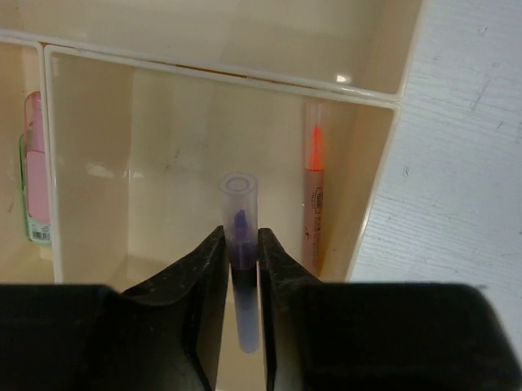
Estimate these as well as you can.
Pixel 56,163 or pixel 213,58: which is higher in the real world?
pixel 56,163
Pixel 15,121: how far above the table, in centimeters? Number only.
1.8
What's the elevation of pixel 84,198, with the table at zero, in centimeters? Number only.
4.8
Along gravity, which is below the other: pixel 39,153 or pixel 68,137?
pixel 39,153
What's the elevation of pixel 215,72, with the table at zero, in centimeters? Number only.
7.1
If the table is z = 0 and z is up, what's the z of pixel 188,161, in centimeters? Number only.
0.0
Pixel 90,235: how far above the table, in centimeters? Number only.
4.3
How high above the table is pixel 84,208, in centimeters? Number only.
4.9
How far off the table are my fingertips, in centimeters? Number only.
7.1
